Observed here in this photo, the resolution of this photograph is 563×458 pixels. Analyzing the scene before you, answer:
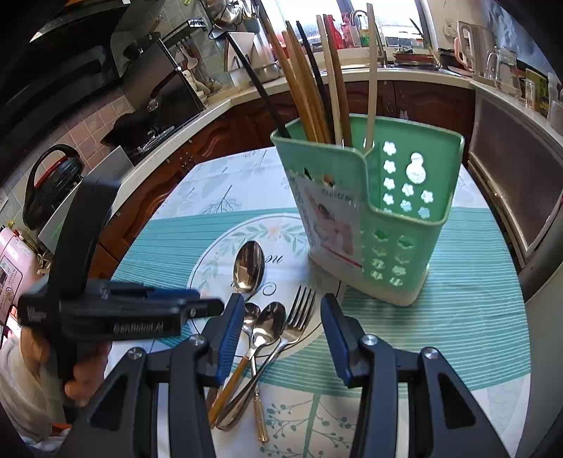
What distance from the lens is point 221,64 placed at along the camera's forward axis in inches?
32.04

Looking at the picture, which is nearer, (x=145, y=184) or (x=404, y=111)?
(x=145, y=184)

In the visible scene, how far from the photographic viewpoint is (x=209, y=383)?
0.066 metres

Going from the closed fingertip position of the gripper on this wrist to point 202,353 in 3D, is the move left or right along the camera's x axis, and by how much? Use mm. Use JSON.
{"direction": "left", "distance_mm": 33}

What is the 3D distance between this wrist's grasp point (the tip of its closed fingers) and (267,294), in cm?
9.5

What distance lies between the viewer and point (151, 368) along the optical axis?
0.209ft

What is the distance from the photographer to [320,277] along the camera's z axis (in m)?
0.216

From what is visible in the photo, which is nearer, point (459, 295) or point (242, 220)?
point (459, 295)

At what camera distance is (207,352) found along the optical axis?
0.249ft

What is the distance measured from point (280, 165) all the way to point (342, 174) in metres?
0.317

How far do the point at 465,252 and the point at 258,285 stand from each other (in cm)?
23.6

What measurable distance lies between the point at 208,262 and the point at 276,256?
97 millimetres

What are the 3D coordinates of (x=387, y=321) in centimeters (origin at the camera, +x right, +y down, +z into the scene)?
(9.1, 6.9, 16.4)

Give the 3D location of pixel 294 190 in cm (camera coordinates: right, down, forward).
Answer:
(0.9, -4.1, 16.6)

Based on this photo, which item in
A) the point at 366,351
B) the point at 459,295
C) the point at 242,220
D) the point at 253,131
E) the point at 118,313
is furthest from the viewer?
the point at 253,131

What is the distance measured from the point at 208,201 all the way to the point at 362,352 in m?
0.386

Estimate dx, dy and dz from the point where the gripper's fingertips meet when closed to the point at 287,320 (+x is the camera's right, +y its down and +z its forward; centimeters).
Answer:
(0.3, 3.6, 6.2)

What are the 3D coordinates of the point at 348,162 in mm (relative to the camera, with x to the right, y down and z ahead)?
(34, -41, 103)

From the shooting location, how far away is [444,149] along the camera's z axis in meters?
0.095

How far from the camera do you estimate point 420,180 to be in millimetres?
127

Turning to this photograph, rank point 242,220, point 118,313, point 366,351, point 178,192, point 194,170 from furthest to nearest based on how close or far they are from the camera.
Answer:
point 194,170 → point 178,192 → point 242,220 → point 118,313 → point 366,351

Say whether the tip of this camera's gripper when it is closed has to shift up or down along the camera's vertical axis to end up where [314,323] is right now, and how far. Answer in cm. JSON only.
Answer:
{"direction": "down", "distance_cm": 3.8}

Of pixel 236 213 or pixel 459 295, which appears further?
pixel 236 213

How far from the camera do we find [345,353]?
0.247ft

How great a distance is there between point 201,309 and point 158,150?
0.599 meters

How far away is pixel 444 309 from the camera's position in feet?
0.493

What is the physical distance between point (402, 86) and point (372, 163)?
0.837 m
